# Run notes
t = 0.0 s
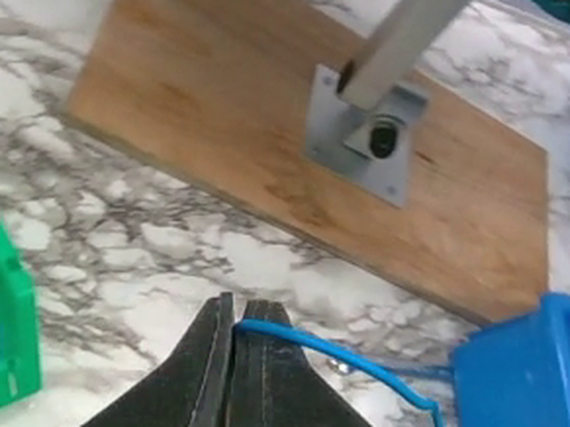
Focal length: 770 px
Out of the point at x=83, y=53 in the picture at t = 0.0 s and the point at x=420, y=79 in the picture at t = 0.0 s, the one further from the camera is the point at x=420, y=79 in the picture at t = 0.0 s.
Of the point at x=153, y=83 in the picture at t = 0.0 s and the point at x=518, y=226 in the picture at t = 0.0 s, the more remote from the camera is the point at x=518, y=226 in the picture at t = 0.0 s.
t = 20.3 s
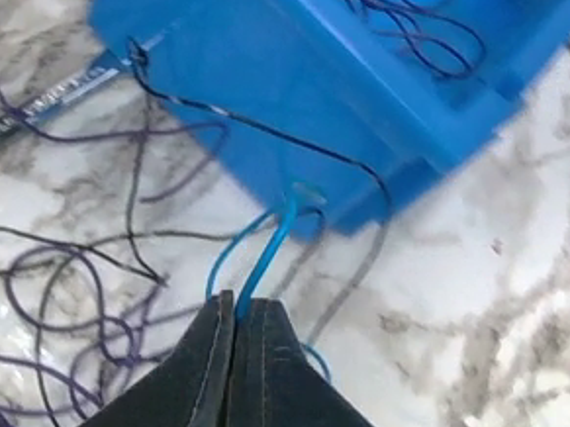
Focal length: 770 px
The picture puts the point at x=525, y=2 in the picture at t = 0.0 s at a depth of 0.88 m.
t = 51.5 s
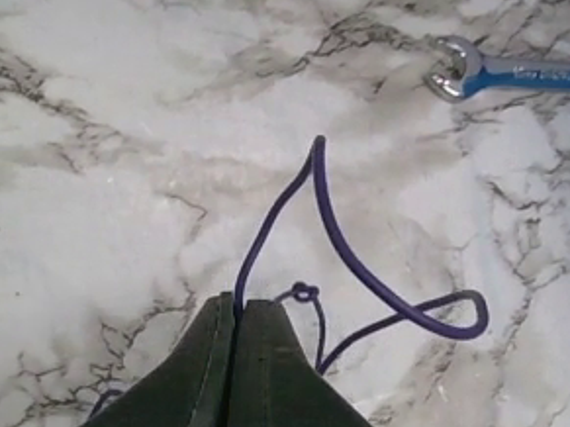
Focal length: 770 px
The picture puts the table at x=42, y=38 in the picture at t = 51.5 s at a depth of 0.23 m.
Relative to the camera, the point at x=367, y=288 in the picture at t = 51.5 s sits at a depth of 0.27 m.
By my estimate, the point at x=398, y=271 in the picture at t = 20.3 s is 0.33 m from the camera.
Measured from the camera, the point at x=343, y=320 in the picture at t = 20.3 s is 0.31 m away.
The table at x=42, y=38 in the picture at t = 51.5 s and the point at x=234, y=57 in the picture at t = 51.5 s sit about 0.06 m from each other.
